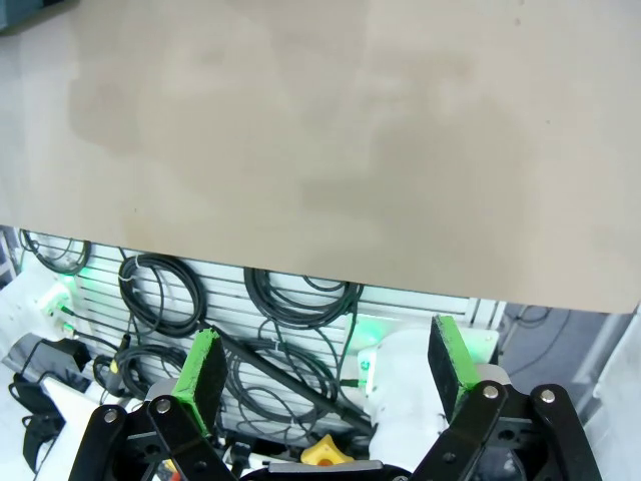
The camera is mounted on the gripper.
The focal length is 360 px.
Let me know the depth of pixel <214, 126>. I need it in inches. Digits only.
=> 12.5
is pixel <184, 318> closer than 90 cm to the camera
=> Yes.
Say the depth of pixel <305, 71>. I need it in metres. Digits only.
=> 0.281
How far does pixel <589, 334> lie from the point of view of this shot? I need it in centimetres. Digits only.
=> 131.3
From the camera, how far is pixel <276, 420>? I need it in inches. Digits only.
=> 27.9
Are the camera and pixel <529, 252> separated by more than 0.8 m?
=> No.
